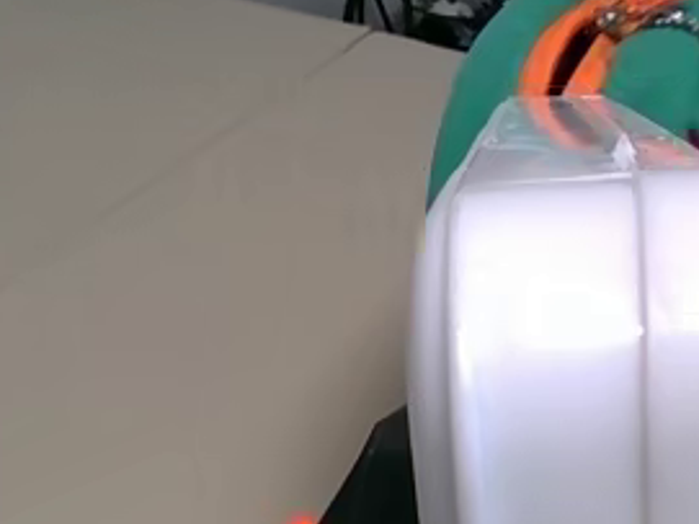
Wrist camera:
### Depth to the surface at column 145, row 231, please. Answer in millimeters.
Its depth is about 640 mm.

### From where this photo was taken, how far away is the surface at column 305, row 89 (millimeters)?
Looks like 813 mm.

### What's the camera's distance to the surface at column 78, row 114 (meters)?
Depth: 0.764 m.

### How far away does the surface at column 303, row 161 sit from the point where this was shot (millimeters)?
That's 720 mm.

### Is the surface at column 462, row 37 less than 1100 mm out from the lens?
no

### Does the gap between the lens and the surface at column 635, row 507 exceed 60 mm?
yes

